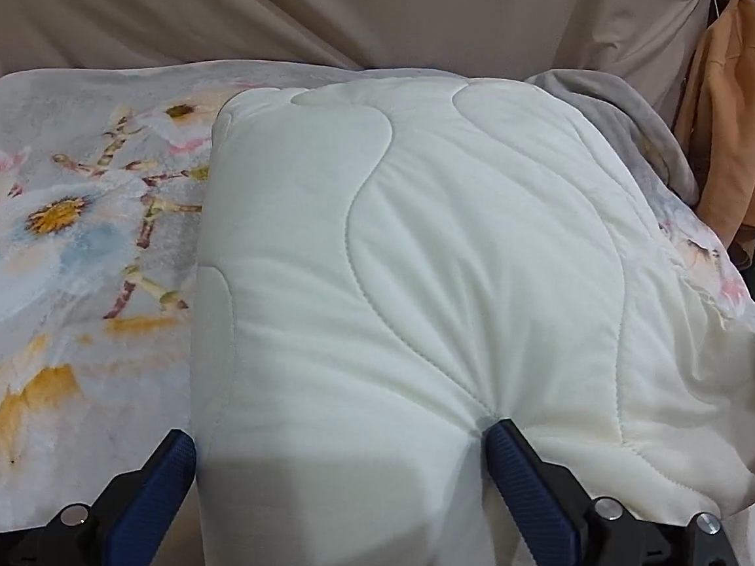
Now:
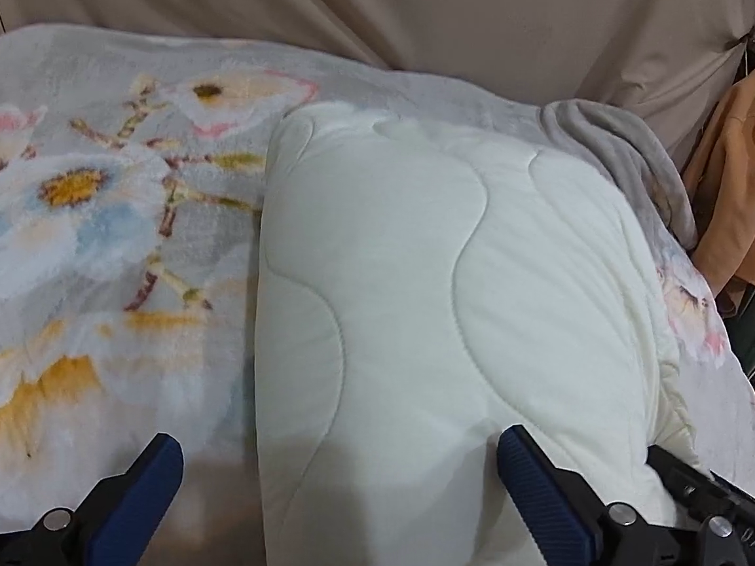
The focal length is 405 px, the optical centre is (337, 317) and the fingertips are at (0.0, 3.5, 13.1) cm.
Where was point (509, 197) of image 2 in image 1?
[425, 127]
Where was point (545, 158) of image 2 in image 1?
[476, 87]
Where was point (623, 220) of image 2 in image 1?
[582, 132]
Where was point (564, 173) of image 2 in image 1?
[502, 96]
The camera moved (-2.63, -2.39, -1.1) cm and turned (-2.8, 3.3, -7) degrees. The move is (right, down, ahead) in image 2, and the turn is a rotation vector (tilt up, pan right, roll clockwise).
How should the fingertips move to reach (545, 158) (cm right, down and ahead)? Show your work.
Match in image 1: (476, 87)
Lens distortion: too large to triangulate
Depth ≈ 18.5 cm
Right of the camera ≈ 11.2 cm
Down from the camera ≈ -8.6 cm
Offset = (right, down, depth) - fingertips = (11.2, -8.6, 18.5) - (0.0, 3.5, 13.1) = (11.2, -12.1, 5.4) cm
If I closed now, would that point be between the fingertips? no
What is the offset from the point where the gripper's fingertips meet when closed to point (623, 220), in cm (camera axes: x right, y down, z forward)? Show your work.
Match in image 1: (582, 132)
Lens distortion: too large to triangulate
Depth ≈ 16.9 cm
Right of the camera ≈ 15.1 cm
Down from the camera ≈ -5.1 cm
Offset = (right, down, depth) - fingertips = (15.1, -5.1, 16.9) - (0.0, 3.5, 13.1) = (15.1, -8.6, 3.8) cm
If I closed now, would that point be between the fingertips? no
